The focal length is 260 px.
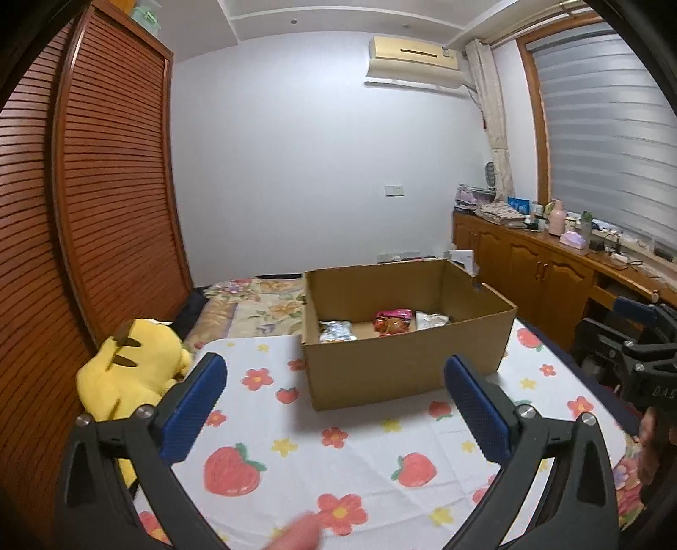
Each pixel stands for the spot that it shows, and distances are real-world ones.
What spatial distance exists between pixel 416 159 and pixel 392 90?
66.4cm

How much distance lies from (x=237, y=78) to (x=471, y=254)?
2.48 m

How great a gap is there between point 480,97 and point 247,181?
2140mm

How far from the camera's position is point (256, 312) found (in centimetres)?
113.3

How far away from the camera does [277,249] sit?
217.1cm

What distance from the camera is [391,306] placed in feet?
1.75

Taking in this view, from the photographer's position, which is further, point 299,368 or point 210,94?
point 210,94

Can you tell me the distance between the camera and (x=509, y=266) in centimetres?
152.9

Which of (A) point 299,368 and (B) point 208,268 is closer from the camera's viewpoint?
(A) point 299,368

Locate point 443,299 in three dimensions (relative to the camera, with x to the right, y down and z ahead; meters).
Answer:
(0.232, 0.041, 0.528)

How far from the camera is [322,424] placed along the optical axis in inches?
12.04

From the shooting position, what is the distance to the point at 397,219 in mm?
2201

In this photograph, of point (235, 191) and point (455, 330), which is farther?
point (235, 191)

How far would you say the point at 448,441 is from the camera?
25.5 cm

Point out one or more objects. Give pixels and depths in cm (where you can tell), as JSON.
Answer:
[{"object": "silver packet", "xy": [337, 331], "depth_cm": 48.3}, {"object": "open cardboard box", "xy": [406, 364], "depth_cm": 30.7}, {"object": "floral bedspread", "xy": [258, 301], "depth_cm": 124.1}, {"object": "white packet", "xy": [430, 318], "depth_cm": 49.4}, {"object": "slatted wardrobe", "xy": [85, 212]}, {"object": "strawberry-print cloth", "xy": [339, 457], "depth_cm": 25.5}]

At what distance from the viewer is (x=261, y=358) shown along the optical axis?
17.31 inches

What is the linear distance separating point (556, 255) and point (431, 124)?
1.54 meters

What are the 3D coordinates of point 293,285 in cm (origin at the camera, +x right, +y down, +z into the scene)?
(-23.8, 2.8, 141.5)
